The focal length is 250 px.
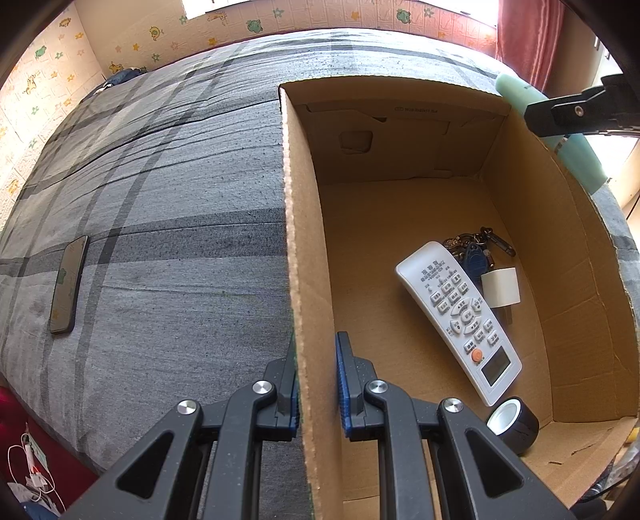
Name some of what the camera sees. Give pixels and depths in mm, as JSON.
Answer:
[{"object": "box", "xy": [308, 280], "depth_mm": 89}]

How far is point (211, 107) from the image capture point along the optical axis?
357 millimetres

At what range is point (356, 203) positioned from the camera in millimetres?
224

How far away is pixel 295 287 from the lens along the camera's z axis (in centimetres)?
7.7

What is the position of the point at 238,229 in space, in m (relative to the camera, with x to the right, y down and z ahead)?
(-0.074, -0.045, 0.225)

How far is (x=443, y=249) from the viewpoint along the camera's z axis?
17.2cm

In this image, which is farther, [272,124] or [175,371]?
[272,124]

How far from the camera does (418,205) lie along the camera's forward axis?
0.219m

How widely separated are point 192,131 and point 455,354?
468mm

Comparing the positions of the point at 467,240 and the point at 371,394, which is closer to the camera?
the point at 371,394

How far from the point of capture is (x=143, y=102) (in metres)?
0.442

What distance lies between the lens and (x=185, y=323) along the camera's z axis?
7.43 inches

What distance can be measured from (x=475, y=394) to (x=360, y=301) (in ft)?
0.407

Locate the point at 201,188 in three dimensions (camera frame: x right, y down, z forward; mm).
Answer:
(-136, -105, 258)

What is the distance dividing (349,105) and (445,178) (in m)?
0.141

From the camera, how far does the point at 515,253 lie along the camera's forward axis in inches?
7.25

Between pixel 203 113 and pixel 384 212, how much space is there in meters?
0.391

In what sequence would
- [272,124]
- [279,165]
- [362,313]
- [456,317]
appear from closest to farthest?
[456,317]
[362,313]
[279,165]
[272,124]
